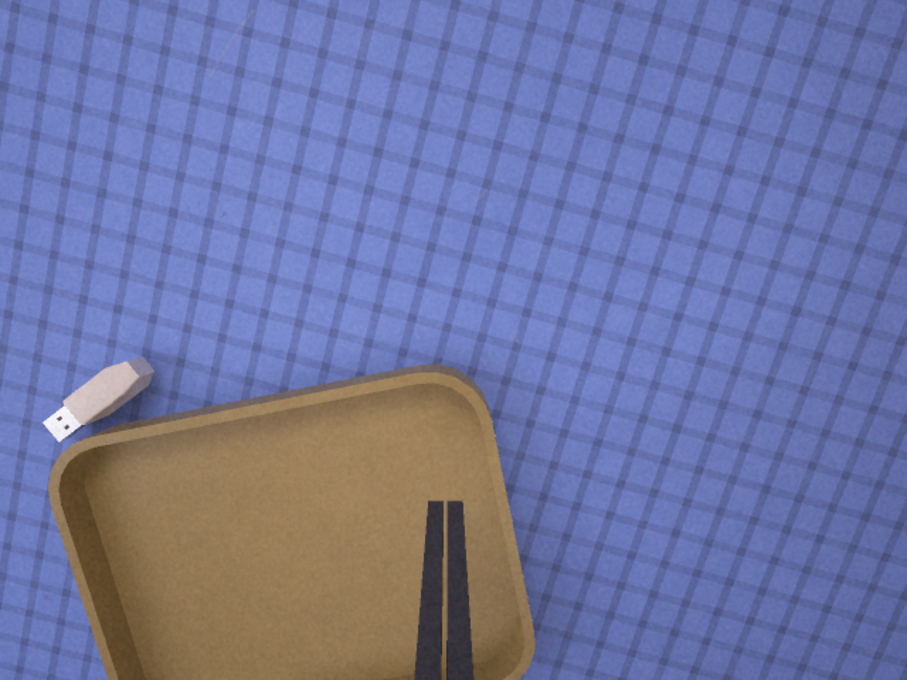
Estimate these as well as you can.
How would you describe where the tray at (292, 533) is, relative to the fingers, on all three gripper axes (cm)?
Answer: 5.3 left / 2.4 down / 3.5 forward
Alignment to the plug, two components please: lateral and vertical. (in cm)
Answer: 10.9 left / 2.7 up
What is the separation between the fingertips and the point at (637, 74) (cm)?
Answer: 14.4
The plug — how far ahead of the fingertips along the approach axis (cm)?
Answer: 2.9
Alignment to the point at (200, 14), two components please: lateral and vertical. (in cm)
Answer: 7.5 left / 14.3 up
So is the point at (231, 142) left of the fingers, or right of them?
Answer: left
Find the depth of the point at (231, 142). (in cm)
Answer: 15.7
